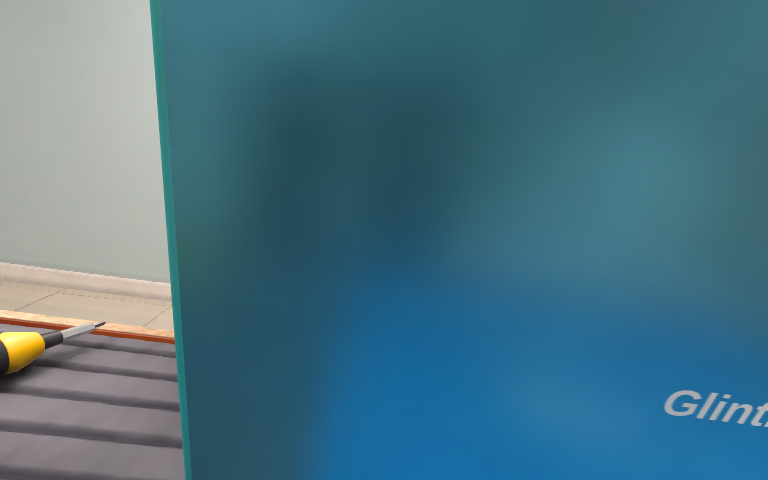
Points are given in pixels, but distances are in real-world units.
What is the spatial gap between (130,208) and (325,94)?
263.1cm

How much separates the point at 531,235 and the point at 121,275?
2755 mm

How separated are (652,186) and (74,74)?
9.177 feet

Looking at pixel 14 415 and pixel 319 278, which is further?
pixel 14 415

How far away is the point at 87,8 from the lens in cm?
214.5

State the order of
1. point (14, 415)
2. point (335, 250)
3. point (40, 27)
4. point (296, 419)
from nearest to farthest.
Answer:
point (335, 250) < point (296, 419) < point (14, 415) < point (40, 27)

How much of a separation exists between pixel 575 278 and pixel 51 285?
9.756 ft

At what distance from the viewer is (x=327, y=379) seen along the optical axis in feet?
0.42

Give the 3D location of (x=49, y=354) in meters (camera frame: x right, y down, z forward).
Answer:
(-0.269, 0.092, 0.345)

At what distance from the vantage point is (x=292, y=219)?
0.349 feet

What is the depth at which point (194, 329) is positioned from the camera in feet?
0.40

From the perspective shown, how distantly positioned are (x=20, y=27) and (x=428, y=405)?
294.7 centimetres

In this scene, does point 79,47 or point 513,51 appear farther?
point 79,47

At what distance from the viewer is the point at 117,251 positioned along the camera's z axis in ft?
7.80

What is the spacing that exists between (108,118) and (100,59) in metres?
0.29

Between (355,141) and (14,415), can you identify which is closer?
(355,141)

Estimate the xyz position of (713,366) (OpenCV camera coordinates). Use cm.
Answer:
(9.4, 3.6, 12.3)

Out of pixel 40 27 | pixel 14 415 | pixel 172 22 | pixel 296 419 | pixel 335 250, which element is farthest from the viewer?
pixel 40 27

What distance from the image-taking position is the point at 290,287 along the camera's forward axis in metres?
0.12

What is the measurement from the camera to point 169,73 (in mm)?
93

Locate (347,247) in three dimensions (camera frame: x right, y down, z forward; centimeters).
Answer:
(-0.9, 0.2, 10.9)

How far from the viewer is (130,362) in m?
0.35

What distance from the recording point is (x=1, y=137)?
7.367ft
